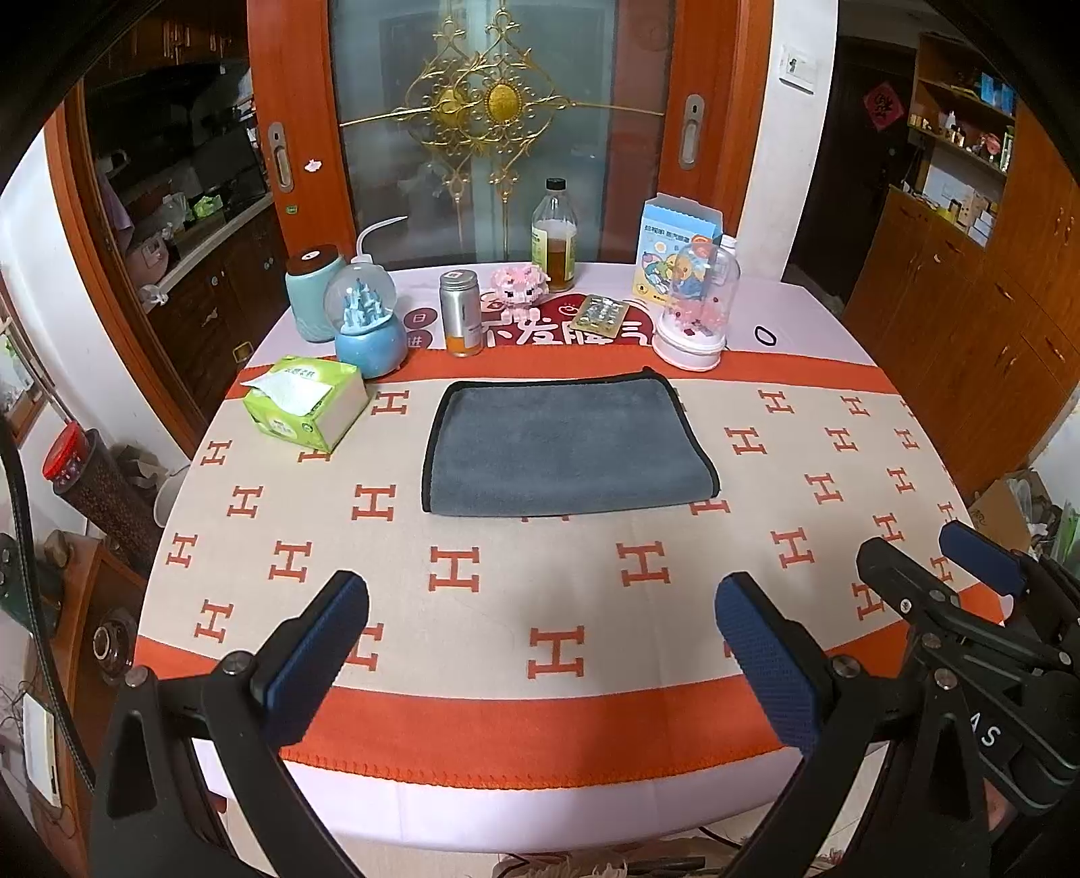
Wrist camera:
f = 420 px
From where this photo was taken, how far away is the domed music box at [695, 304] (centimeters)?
49.1 cm

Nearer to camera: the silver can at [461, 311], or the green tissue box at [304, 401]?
the green tissue box

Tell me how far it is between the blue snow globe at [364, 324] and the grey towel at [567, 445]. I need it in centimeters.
30.0 cm

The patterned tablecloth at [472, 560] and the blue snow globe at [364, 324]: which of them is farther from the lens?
the blue snow globe

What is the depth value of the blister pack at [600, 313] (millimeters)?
629 mm

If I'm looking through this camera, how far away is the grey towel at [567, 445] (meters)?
0.442 m

